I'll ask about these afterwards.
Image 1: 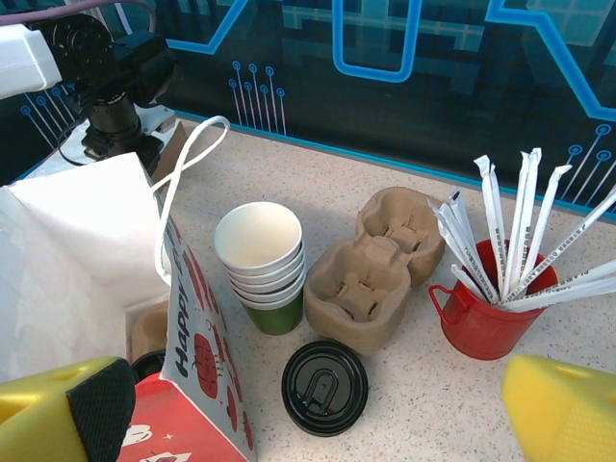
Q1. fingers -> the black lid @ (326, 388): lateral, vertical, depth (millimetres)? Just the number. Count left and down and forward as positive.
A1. [-16, 249, 217]

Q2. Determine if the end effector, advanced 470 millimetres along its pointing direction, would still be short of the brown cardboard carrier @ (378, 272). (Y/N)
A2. N.

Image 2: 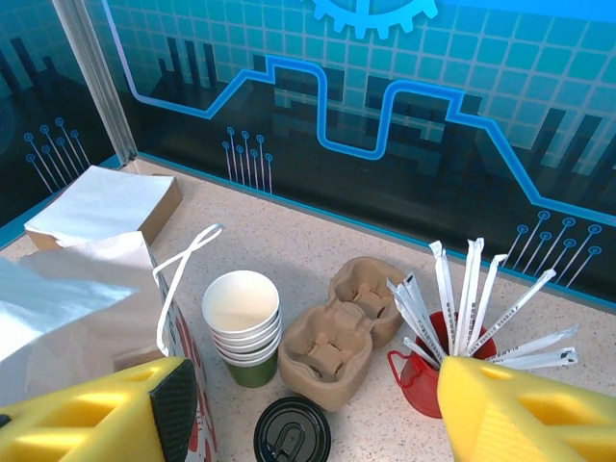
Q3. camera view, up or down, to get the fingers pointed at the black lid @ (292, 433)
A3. down

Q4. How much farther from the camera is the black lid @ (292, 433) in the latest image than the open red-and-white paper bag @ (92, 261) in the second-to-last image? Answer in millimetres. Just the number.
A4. 60

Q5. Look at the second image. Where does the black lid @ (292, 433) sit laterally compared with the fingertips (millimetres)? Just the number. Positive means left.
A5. 23

